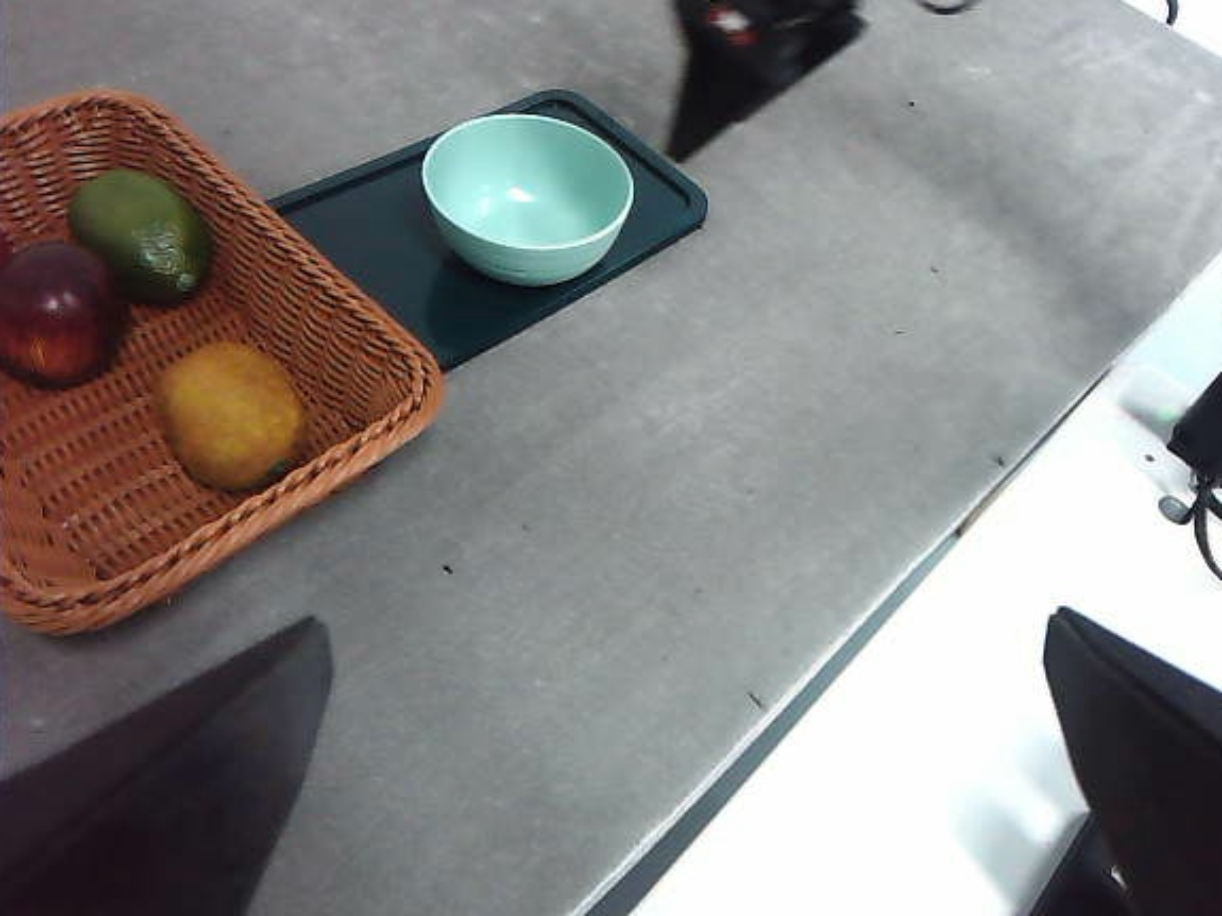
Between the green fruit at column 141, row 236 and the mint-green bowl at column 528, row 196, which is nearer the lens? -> green fruit
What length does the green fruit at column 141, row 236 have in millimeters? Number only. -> 73
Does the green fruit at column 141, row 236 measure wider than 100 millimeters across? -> Nope
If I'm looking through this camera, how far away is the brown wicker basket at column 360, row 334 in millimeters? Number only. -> 466
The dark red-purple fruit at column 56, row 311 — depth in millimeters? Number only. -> 439
